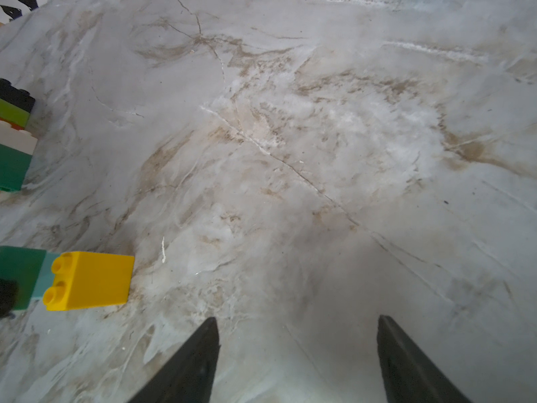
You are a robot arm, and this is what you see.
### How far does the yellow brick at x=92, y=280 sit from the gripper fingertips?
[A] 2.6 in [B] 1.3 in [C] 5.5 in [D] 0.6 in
[C] 5.5 in

